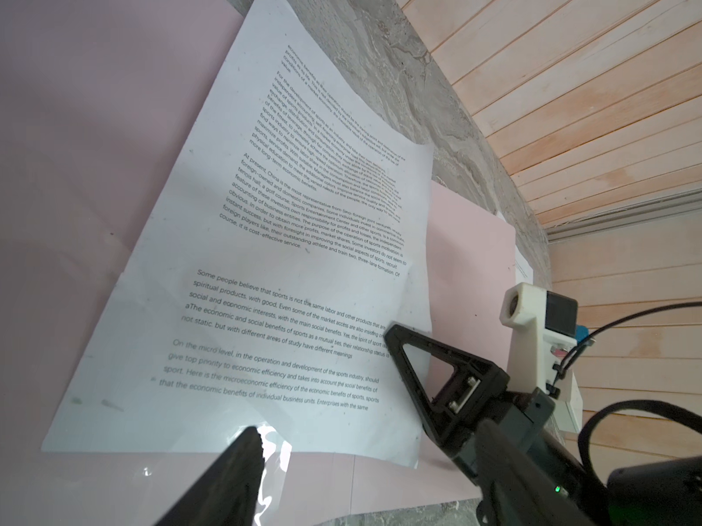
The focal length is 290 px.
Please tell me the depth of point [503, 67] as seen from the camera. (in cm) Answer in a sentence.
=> In camera coordinates, point [503, 67] has a depth of 49.2 centimetres.
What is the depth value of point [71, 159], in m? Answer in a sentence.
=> Measured from the camera, point [71, 159] is 0.150 metres away.
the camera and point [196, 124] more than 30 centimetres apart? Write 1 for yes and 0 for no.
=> 0
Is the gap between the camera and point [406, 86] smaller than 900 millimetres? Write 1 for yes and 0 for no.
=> 1
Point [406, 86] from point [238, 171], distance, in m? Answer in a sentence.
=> Measured point to point, point [406, 86] and point [238, 171] are 0.282 metres apart.
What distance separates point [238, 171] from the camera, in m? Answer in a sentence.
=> Measured from the camera, point [238, 171] is 0.205 metres away.
